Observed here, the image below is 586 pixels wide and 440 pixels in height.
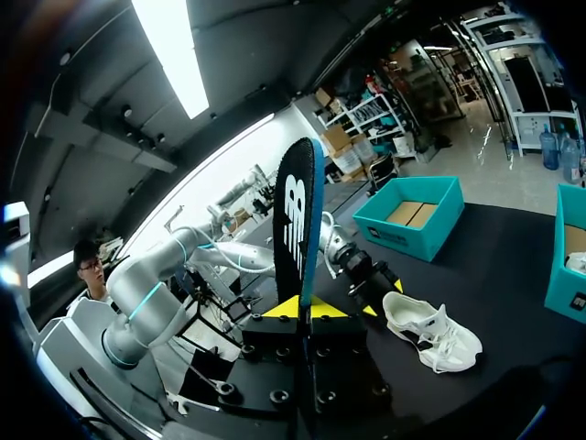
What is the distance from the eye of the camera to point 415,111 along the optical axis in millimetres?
2514

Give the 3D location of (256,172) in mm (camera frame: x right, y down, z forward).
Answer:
(-433, -469, 1623)

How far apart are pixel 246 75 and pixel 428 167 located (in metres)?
3.95

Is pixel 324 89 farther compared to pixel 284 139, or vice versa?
pixel 284 139

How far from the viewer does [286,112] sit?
179.84 inches

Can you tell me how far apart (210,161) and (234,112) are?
4.777 ft

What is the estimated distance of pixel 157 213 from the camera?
383.4cm

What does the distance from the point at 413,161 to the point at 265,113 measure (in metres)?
3.79

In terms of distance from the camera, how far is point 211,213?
1.40 m

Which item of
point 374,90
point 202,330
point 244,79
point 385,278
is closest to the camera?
point 385,278

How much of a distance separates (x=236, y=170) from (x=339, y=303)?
178.92 inches

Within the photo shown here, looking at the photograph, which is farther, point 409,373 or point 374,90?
point 374,90

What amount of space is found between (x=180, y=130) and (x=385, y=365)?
15.920 feet

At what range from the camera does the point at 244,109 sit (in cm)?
417.3

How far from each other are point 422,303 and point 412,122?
10.889ft

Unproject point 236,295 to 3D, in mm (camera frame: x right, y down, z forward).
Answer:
(-789, 797, 2000)

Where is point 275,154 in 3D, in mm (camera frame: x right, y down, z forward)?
(-785, -1832, 4671)

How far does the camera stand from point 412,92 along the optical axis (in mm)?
2416

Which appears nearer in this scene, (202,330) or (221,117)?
(202,330)

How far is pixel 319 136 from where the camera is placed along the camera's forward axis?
4.78m

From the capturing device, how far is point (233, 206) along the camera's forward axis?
432.7cm

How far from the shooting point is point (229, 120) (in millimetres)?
4129

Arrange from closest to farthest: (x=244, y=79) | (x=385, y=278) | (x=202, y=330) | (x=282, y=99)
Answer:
(x=385, y=278) → (x=202, y=330) → (x=244, y=79) → (x=282, y=99)
